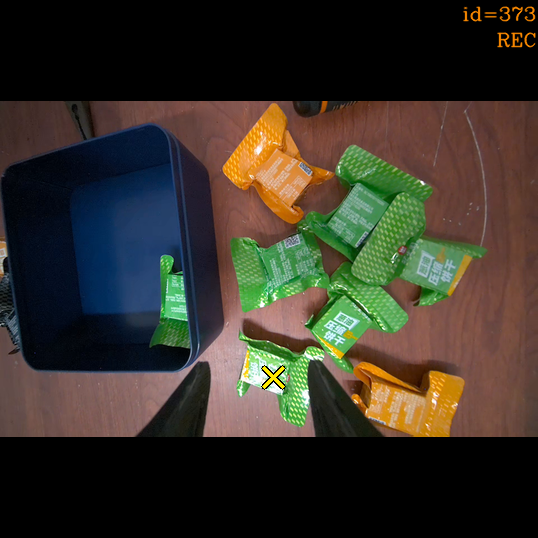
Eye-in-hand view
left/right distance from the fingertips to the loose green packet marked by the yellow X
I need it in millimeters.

right: 9 mm

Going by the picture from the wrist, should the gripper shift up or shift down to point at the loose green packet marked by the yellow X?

down

